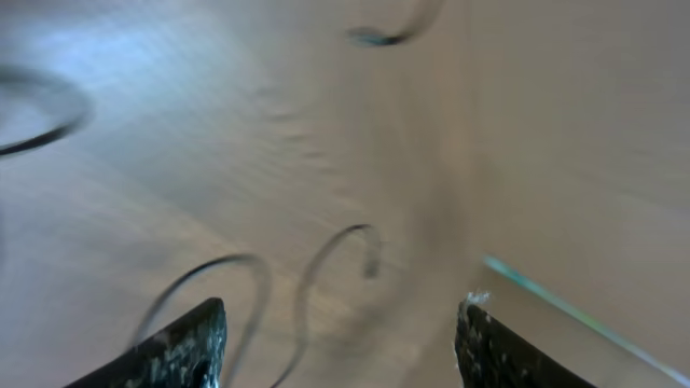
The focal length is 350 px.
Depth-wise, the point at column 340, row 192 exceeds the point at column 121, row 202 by 17.9 cm.
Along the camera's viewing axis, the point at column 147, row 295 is 28.5 cm out.
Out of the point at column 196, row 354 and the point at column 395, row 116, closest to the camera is the point at column 196, row 354.
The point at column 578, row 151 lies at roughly 48.9 cm from the camera.
